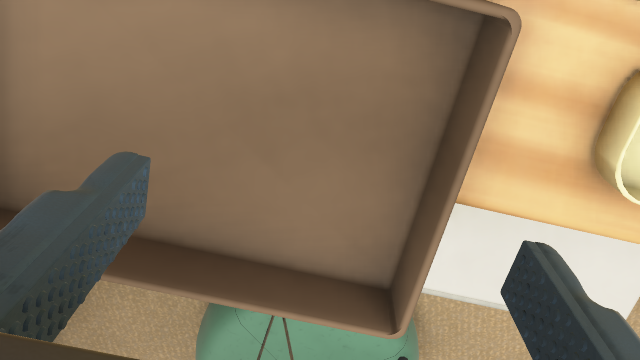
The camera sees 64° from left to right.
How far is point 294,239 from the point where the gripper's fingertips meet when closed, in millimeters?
227

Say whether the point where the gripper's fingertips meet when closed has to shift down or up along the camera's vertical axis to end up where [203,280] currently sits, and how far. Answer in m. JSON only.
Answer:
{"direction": "down", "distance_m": 0.054}

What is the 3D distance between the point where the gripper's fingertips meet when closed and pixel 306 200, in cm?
21.1

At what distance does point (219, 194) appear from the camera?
363 mm

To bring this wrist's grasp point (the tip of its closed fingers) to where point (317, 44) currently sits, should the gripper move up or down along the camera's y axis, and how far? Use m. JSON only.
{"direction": "up", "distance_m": 0.099}

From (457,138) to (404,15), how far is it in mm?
82

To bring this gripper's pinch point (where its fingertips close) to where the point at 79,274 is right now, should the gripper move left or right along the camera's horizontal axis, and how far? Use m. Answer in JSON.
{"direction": "left", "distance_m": 0.056}

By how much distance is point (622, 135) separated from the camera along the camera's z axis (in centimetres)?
31.3

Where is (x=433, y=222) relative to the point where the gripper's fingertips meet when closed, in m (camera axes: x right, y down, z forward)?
(0.066, 0.012, 0.164)

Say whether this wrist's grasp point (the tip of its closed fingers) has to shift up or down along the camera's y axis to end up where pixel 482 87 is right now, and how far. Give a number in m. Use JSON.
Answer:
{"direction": "up", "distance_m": 0.065}

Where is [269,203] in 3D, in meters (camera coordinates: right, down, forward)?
(-0.036, 0.017, 0.365)

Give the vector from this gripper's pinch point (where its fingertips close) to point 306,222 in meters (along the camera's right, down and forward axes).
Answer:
(-0.014, 0.017, 0.218)

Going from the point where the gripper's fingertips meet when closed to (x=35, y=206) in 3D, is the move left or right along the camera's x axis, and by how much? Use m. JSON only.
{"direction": "left", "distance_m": 0.065}

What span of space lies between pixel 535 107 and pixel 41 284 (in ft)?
1.046

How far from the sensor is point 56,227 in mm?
103

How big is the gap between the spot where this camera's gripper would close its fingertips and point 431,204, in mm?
189

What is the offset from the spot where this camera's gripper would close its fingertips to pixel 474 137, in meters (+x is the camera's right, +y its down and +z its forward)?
(0.082, -0.038, 0.131)

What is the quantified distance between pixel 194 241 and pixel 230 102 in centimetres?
11.2

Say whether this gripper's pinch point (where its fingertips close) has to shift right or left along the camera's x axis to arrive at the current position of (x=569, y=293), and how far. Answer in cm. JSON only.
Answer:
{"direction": "right", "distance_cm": 5.9}

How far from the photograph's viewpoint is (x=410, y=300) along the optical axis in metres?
0.331
